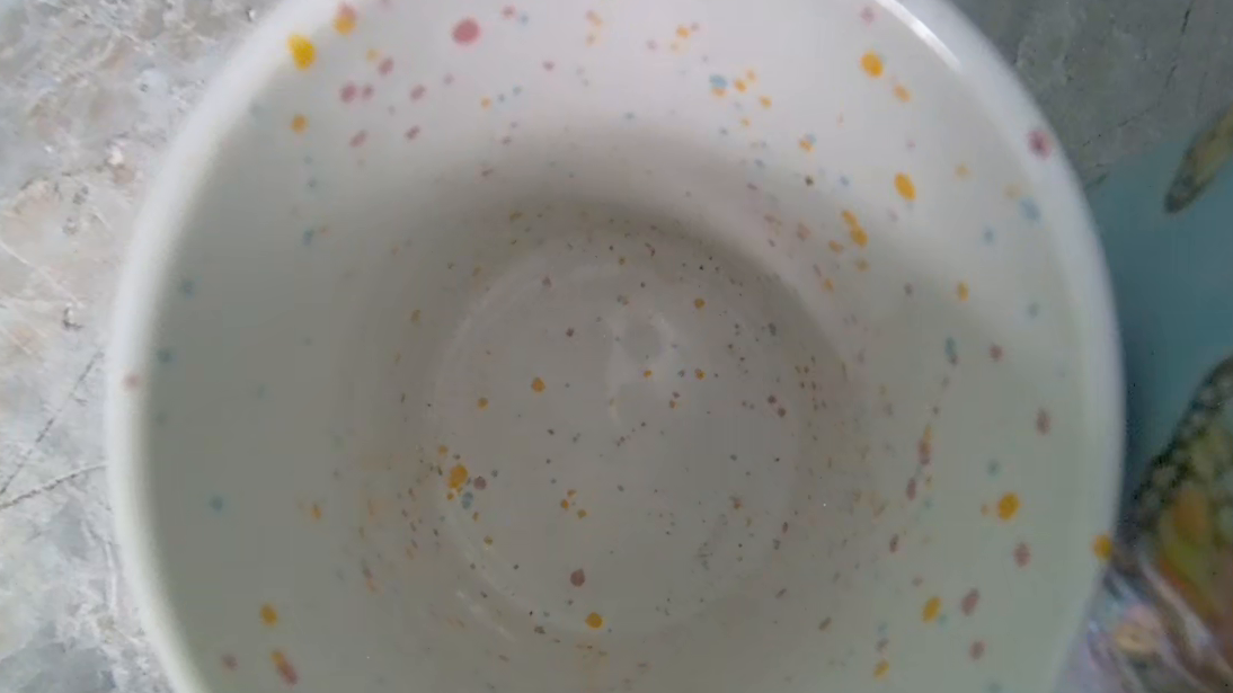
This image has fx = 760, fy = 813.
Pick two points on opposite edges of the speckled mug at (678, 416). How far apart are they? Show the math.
Actual size ≈ 8.7 cm
Opposite edges: (109, 407), (1119, 424)
Size in the image = √((1119 - 109)² + (424 - 407)²) = 1010 px
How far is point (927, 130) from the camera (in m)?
0.071
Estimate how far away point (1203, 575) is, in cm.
6.4
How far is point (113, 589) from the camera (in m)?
0.160
